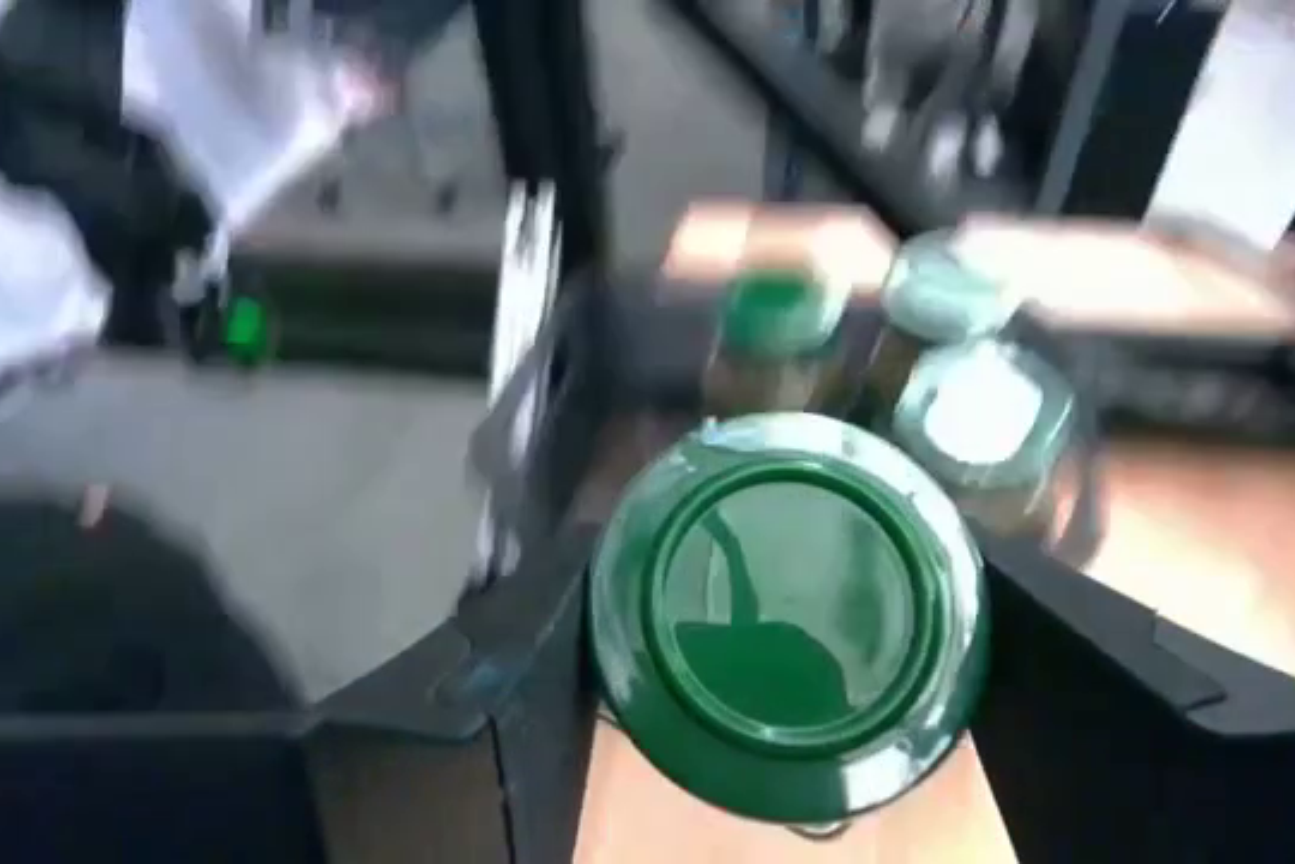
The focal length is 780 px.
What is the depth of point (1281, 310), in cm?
43.0
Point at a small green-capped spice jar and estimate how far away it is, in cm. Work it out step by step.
Pixel: (787, 615)
Endpoints: (591, 619), (986, 619)
Apparent span = 986 - 591 = 395 px
Physical span ≈ 4.1 cm
Distance = focal length · physical span / apparent span = 780 · 4.1 / 395 = 8.1 cm
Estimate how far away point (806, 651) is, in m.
0.078
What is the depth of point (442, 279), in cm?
45.0
